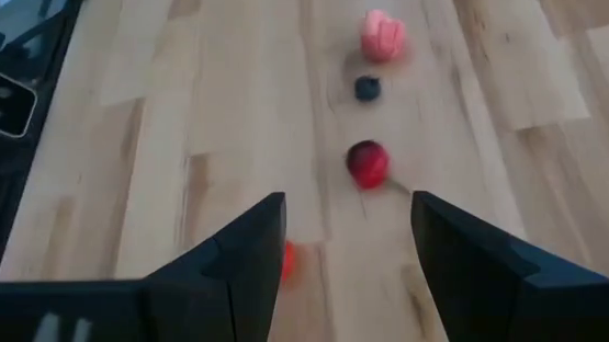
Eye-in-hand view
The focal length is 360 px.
The Euclidean distance from the gripper fingertips to the small red round toy at x=368, y=156 is 0.07 meters.
